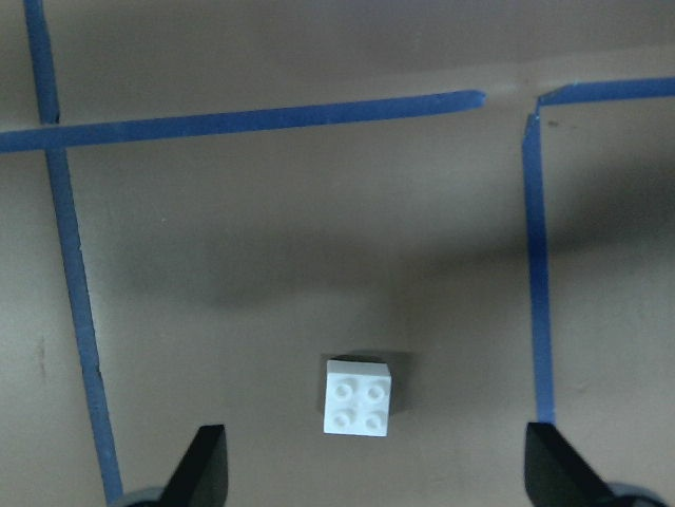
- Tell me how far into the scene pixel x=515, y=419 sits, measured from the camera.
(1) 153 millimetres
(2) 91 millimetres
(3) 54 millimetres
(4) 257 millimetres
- 4
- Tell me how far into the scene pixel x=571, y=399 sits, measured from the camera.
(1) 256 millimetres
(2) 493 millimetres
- 1
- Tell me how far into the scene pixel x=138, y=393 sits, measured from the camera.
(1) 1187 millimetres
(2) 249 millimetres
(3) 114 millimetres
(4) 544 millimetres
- 2
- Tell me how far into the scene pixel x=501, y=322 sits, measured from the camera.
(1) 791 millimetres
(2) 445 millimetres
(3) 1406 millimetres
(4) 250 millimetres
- 4
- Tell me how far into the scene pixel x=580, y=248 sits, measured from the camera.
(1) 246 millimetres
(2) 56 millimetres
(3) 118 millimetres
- 1
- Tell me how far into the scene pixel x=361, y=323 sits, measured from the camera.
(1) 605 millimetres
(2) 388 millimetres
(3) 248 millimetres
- 3
